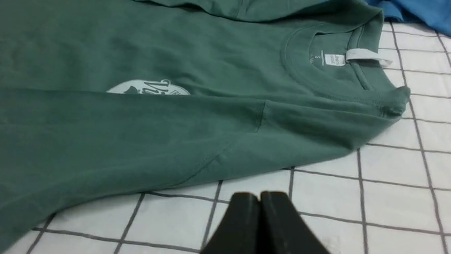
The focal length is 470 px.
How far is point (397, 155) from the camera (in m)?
0.365
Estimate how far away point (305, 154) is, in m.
0.351
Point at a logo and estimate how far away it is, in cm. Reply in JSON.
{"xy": [153, 87], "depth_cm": 42.0}
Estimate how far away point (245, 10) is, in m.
0.558
